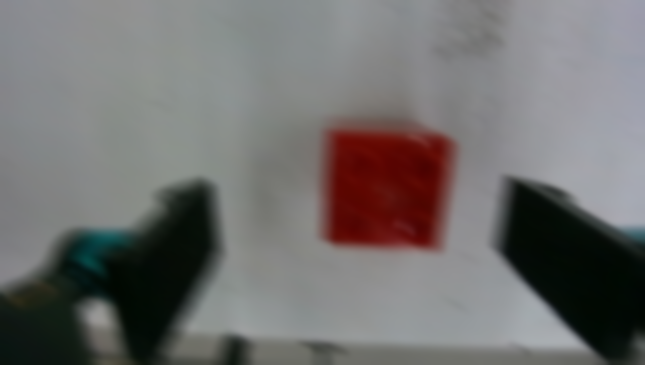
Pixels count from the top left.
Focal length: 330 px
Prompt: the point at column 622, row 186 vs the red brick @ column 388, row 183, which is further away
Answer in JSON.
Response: {"result": "point at column 622, row 186"}

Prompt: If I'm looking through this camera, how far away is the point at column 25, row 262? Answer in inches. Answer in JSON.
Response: {"result_in": 5.7}

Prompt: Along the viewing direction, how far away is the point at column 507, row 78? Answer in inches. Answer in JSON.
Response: {"result_in": 4.7}

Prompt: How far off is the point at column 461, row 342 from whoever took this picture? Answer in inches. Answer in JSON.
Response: {"result_in": 5.9}

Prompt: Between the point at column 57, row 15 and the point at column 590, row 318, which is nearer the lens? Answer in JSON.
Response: {"result": "point at column 590, row 318"}

